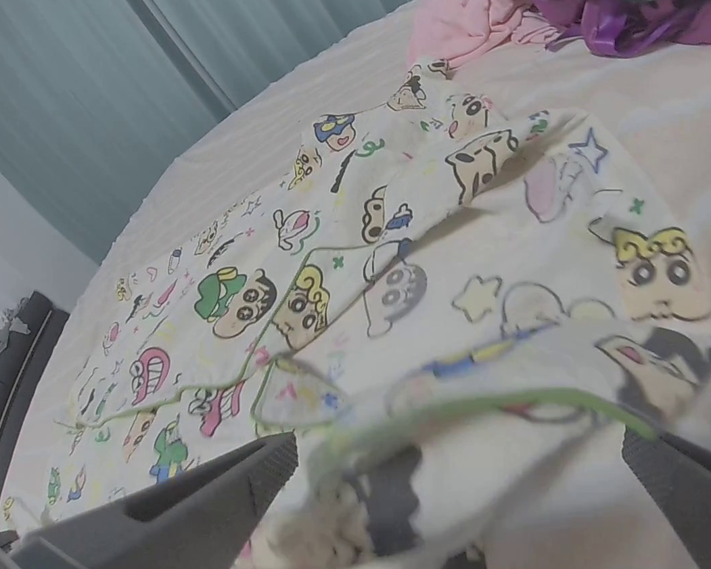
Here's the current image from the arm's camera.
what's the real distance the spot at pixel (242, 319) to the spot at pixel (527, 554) ~8 in
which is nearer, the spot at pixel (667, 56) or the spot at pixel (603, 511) the spot at pixel (603, 511)
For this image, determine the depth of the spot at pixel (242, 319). ~9 in
